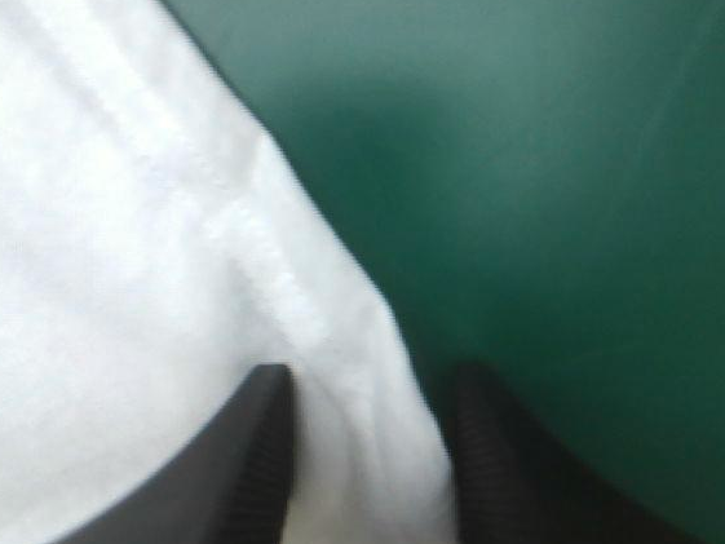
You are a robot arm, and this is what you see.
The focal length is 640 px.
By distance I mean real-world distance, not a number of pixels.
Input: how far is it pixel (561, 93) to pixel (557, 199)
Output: 0.7 inches.
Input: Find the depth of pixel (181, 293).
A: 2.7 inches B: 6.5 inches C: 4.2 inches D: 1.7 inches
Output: C
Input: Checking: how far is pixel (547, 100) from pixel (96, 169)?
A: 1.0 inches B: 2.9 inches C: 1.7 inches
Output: B
